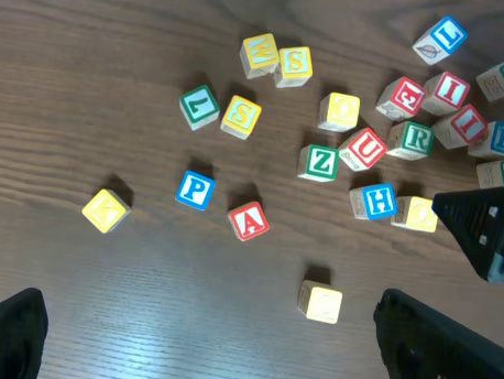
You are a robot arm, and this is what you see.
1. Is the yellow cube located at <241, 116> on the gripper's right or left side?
Right
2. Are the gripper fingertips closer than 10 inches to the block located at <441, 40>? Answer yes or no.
No
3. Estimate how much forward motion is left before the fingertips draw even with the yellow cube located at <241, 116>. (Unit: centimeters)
Approximately 26.5 centimeters
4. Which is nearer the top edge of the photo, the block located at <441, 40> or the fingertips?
The block located at <441, 40>
